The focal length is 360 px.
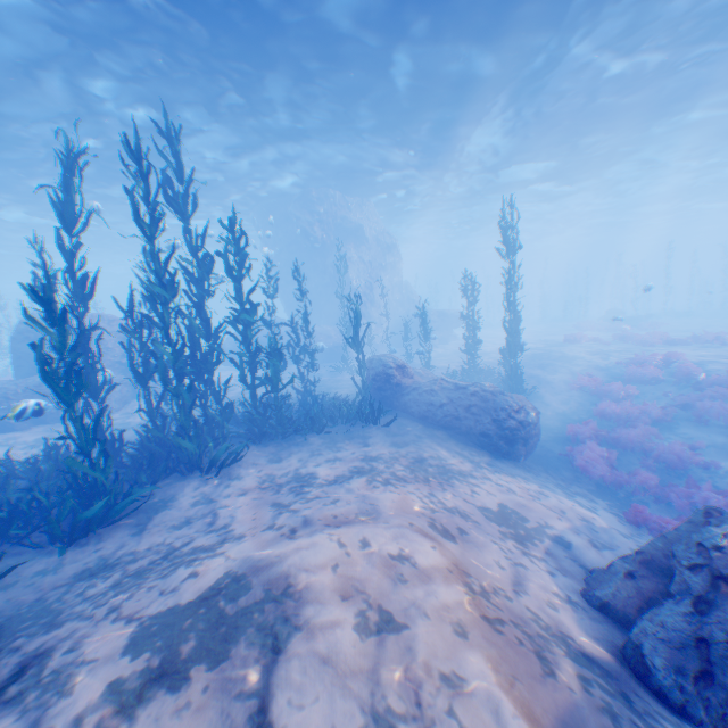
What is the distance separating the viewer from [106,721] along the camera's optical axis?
96.1 inches

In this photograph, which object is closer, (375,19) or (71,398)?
(71,398)

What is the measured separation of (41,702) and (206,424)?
7.23 m

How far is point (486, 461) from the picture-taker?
968cm

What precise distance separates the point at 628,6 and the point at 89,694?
2013cm

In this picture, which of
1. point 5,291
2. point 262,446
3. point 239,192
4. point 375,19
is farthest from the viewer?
point 5,291

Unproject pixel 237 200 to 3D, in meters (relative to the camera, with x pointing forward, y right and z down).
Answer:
(28.39, -9.89, -12.73)

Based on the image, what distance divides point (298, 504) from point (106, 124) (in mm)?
19825

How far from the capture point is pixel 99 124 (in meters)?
16.4

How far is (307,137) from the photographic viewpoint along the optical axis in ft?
62.7

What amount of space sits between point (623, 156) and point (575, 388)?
19.6 meters

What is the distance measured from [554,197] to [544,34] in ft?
83.2

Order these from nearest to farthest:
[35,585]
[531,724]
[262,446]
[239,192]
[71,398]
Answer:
[531,724], [35,585], [71,398], [262,446], [239,192]

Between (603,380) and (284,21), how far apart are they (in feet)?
63.3

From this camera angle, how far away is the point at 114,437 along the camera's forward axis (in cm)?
835

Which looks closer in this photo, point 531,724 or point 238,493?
point 531,724

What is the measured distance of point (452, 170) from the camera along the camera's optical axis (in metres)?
25.6

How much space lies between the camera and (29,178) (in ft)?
69.9

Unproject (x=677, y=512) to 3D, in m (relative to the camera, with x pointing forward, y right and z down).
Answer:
(9.52, 8.19, 3.88)

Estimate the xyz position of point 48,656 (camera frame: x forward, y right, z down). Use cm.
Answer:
(324, -281, 261)

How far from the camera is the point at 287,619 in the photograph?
10.1 ft

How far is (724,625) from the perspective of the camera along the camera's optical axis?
3.80m

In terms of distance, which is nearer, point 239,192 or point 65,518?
point 65,518
